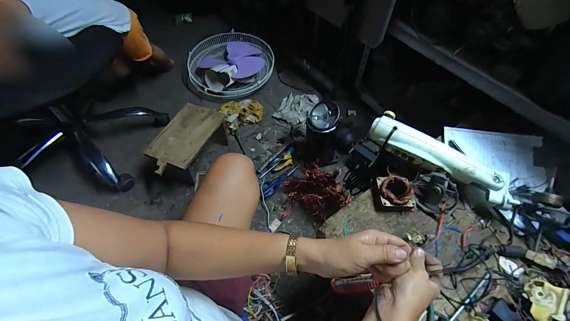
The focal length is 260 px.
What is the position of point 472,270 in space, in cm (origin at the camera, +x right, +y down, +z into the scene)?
(37.1, 21.7, 51.1)

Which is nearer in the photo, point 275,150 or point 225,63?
point 275,150

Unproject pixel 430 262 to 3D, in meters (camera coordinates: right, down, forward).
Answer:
(0.219, 0.154, 0.388)

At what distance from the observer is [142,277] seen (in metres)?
0.258

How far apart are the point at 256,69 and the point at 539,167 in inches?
44.29

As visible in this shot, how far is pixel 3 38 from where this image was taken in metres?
0.589

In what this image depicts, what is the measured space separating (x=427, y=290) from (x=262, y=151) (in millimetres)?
853

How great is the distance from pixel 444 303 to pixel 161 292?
49.9 cm

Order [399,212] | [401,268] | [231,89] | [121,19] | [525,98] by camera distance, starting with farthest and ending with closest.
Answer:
1. [231,89]
2. [121,19]
3. [525,98]
4. [399,212]
5. [401,268]

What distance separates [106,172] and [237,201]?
0.628 m

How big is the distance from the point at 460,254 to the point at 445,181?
15.3cm

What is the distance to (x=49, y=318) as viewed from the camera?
0.564ft

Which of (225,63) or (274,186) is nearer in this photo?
(274,186)

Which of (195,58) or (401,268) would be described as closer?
(401,268)

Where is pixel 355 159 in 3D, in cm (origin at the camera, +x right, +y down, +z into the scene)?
(29.7, -0.2, 107.8)

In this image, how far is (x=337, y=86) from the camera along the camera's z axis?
1.279 metres

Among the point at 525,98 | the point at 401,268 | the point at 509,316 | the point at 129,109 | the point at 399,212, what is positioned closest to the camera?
the point at 401,268

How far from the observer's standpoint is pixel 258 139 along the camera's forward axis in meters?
1.153

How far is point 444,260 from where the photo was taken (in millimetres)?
528

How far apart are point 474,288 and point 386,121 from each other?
383 millimetres

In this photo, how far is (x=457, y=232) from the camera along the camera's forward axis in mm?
561

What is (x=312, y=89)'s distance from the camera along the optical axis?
1349mm

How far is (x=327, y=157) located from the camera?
1067 mm
